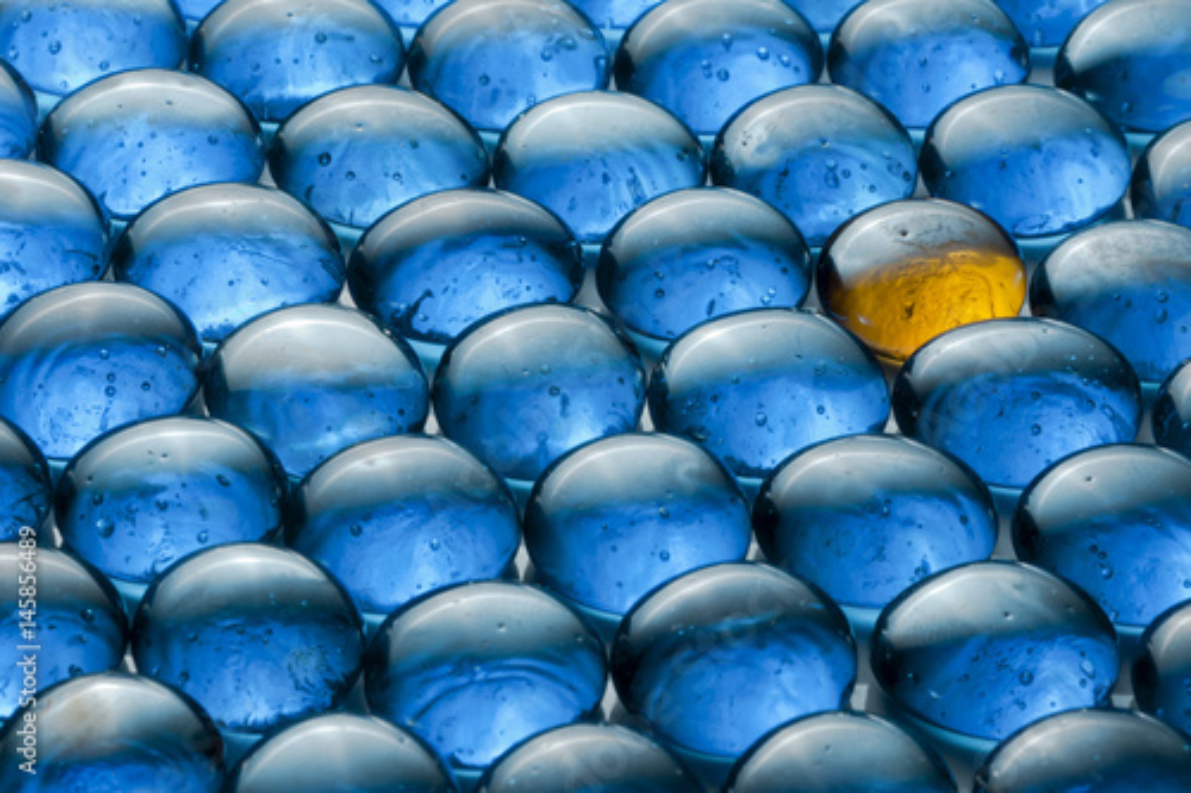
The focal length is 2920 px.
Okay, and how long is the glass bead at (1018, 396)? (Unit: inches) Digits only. 0.8
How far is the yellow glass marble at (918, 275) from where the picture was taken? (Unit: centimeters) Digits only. 23.9
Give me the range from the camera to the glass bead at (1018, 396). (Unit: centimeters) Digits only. 22.6
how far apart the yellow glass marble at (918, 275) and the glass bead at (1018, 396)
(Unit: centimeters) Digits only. 1.7
